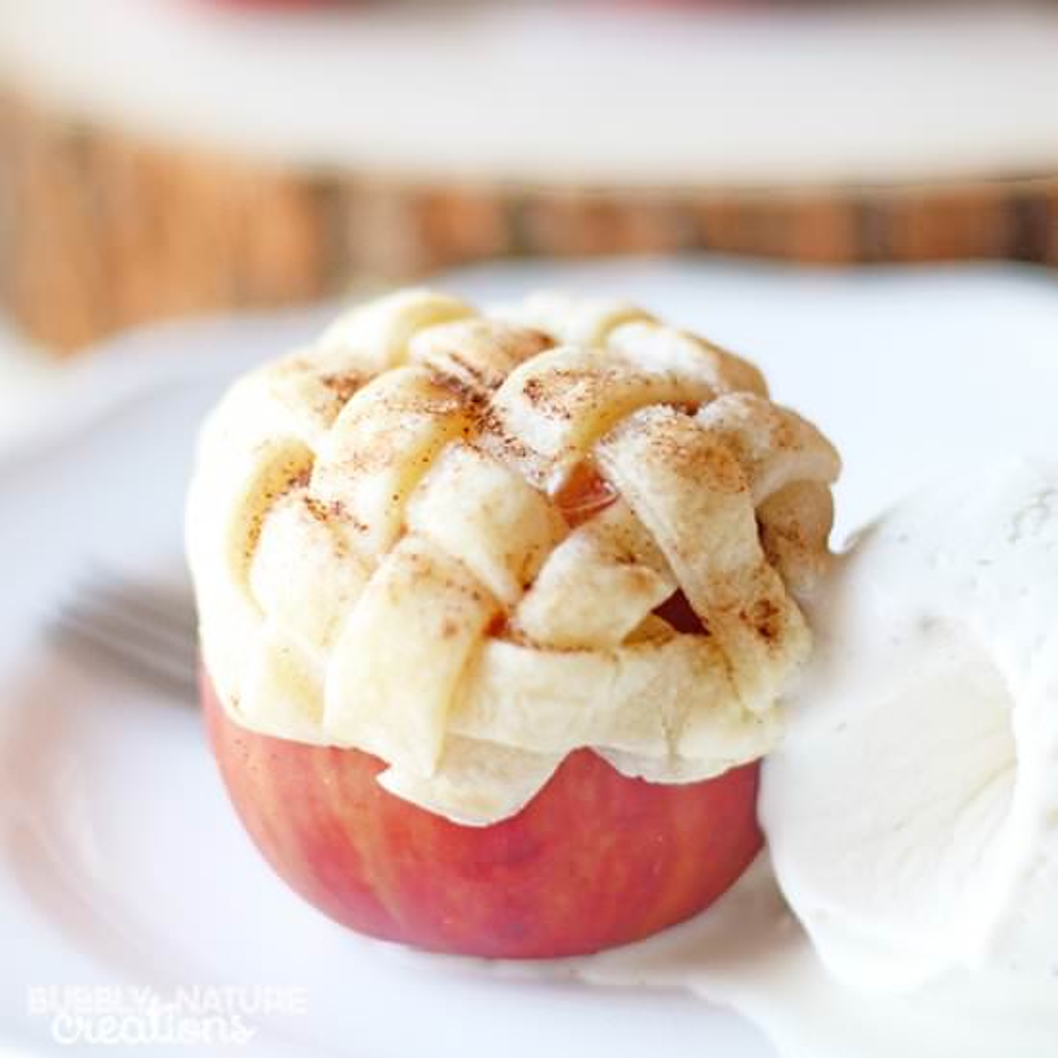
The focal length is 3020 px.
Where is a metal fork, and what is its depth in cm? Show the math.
Location: (131, 629)
Edge pixels: (68, 599), (197, 660)
Apparent size = sqrt((197 - 68)^2 + (660 - 599)^2) = 143 px
Physical size ≈ 2.2 cm
Distance = focal length * physical size / apparent size = 3020 * 2.2 / 143 = 46.5 cm
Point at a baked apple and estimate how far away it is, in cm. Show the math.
Location: (501, 620)
Edge pixels: (472, 949), (541, 297)
Apparent size = sqrt((541 - 472)^2 + (949 - 297)^2) = 656 px
Physical size ≈ 7.8 cm
Distance = focal length * physical size / apparent size = 3020 * 7.8 / 656 = 35.9 cm
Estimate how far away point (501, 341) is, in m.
0.38
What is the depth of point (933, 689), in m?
0.36
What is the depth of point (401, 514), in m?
0.35
